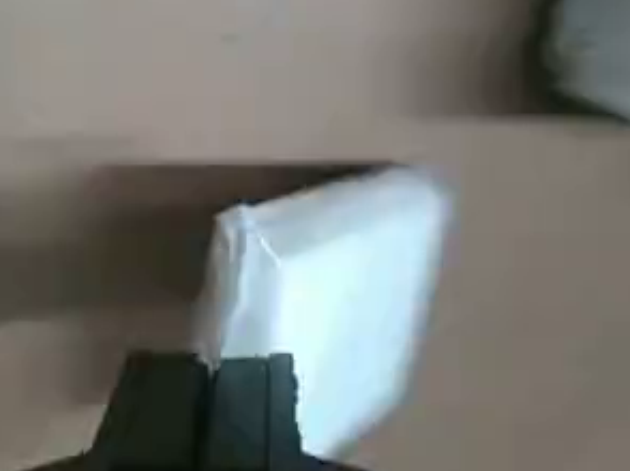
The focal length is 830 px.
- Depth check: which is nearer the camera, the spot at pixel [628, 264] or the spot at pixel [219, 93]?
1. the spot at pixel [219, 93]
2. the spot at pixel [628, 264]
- 1. the spot at pixel [219, 93]
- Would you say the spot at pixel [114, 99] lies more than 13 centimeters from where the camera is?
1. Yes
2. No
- 1. Yes
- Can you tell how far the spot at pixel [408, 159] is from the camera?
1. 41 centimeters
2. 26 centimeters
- 2. 26 centimeters
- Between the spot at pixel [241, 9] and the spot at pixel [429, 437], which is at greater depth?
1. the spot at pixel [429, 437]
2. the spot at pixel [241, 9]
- 1. the spot at pixel [429, 437]
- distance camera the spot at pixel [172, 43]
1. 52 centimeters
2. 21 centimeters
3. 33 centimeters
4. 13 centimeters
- 2. 21 centimeters
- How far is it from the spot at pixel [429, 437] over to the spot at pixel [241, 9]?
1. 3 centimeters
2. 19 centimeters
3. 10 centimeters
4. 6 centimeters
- 2. 19 centimeters
